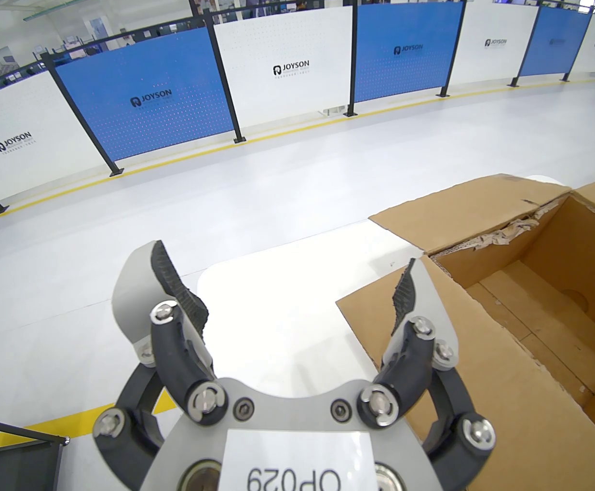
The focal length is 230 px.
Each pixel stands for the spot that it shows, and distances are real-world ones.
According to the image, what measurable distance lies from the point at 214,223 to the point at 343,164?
1222 millimetres

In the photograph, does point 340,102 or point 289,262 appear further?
point 340,102

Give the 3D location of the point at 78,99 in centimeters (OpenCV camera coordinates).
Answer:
(-201.0, -134.5, 190.7)

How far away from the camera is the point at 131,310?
0.265 feet

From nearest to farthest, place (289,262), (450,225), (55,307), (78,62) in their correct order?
1. (450,225)
2. (289,262)
3. (55,307)
4. (78,62)

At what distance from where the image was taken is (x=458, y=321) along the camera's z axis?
216 mm

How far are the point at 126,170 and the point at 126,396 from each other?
3070 mm

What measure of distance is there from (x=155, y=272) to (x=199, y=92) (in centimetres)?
278.6

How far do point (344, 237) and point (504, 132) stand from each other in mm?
2926

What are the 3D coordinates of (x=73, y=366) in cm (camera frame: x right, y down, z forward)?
(-108.9, 58.8, 99.7)

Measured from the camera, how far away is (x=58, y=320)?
118.0 centimetres

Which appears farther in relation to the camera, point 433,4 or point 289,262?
point 433,4

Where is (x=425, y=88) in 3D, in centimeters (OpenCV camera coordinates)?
(169.0, -205.7, 299.7)

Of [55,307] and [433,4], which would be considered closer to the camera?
[55,307]

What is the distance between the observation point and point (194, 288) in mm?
1265

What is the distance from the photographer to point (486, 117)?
8.447 ft

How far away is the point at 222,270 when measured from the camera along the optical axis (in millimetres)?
483

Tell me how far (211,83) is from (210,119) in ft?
1.090

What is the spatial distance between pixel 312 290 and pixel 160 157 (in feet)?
9.060

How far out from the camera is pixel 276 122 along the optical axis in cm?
269.5

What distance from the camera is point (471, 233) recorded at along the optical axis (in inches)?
11.21

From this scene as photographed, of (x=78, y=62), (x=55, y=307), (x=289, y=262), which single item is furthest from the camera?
(x=78, y=62)

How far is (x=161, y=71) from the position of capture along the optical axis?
2018mm
